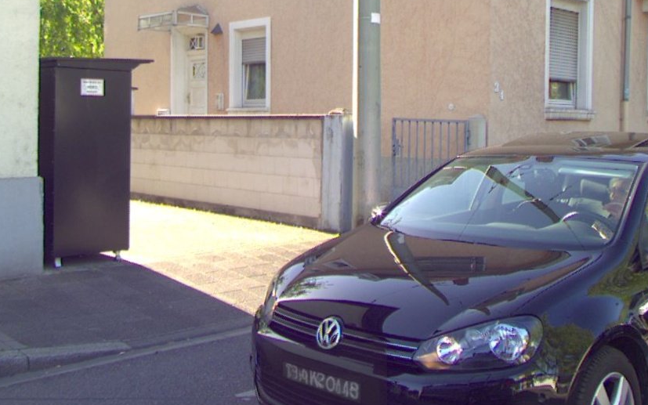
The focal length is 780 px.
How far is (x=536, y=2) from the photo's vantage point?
43.2ft

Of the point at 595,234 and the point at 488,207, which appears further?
the point at 488,207

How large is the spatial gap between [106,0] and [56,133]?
14059 millimetres

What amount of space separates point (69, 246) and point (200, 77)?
11.2m

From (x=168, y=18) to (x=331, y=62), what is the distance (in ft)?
17.3

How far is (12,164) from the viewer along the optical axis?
680cm

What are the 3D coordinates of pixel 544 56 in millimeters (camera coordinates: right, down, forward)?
(3676, -2393, 13477)

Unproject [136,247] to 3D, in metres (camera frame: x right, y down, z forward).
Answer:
(-2.04, 0.48, 8.35)

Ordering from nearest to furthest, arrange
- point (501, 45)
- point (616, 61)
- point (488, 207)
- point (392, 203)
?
point (392, 203) → point (488, 207) → point (501, 45) → point (616, 61)

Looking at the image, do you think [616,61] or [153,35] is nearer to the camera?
[616,61]

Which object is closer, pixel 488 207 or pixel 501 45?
pixel 488 207

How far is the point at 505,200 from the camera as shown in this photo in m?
5.55

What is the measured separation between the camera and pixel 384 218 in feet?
15.3

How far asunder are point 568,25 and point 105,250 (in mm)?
9907

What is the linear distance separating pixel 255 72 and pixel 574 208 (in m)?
11.5

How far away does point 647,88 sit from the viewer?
16515 millimetres

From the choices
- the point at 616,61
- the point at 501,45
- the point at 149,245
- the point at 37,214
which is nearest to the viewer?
the point at 37,214

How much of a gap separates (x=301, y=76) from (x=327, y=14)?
1314 mm

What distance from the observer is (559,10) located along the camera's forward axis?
46.4ft

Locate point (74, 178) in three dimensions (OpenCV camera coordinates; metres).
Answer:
(-2.40, -0.21, 7.26)

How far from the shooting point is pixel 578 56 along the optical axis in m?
14.8

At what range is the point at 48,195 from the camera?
7220 mm

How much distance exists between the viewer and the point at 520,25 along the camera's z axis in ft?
42.2
